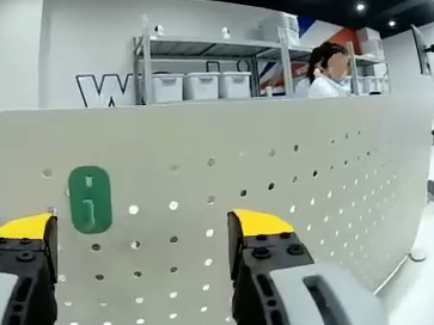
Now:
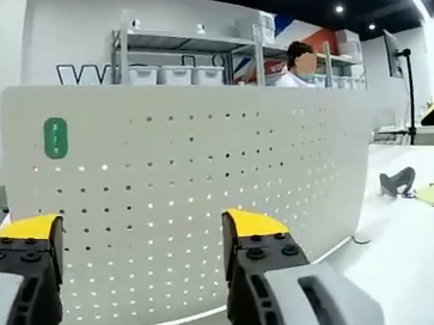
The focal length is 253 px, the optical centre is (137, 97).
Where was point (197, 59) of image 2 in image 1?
[222, 64]
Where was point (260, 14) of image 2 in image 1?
[283, 16]
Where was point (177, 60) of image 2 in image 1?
[202, 66]
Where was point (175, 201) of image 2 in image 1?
hidden
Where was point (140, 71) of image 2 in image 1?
[164, 79]
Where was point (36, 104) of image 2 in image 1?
[51, 143]
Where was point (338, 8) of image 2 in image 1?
[359, 6]
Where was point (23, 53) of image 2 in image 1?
[40, 63]
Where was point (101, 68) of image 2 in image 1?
[122, 77]
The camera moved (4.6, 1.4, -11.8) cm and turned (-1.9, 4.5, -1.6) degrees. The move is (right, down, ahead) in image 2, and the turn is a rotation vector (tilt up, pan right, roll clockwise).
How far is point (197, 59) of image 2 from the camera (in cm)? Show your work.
In image 1: (222, 64)
Lens distortion: small
With the camera's turn undone = (222, 64) rotated by (1.9, -4.5, 1.6) degrees = (202, 58)
Disparity in x = 202 - 197 = 5 px, too small to triangulate
Depth ≈ 299.9 cm
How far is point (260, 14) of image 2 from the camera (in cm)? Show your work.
In image 1: (283, 16)
Lens distortion: too large to triangulate
Depth ≈ 264.3 cm
